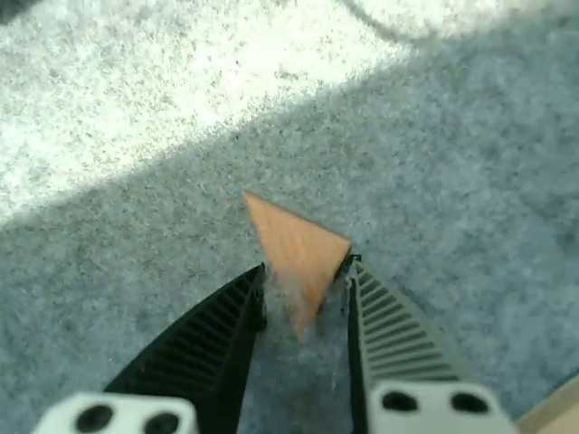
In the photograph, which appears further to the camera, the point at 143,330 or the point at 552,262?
the point at 143,330

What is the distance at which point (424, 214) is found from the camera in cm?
12.4

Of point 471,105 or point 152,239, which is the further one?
point 152,239

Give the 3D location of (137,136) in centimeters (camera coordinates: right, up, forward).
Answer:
(-5.0, 2.7, 13.3)

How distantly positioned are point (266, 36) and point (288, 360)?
10.4 centimetres

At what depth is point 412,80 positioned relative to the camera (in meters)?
0.119

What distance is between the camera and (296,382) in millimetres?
138

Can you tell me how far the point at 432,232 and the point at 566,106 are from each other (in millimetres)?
51

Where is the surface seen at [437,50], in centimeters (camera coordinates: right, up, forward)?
(4.2, 4.8, 11.7)

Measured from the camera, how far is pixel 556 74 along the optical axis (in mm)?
114

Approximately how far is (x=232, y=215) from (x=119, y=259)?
0.044 meters

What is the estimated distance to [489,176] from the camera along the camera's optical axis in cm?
12.0

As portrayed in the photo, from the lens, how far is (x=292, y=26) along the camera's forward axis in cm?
12.2

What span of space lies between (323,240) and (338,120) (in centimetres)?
3.7

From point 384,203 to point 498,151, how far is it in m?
0.035

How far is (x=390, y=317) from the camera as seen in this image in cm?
10.2

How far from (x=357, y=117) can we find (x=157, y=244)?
7.8 cm

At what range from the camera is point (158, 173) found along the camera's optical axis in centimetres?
13.4

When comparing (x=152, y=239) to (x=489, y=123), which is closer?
(x=489, y=123)

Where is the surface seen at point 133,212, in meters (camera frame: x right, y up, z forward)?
(-0.053, 0.002, 0.138)

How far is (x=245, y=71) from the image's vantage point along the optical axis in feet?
0.411
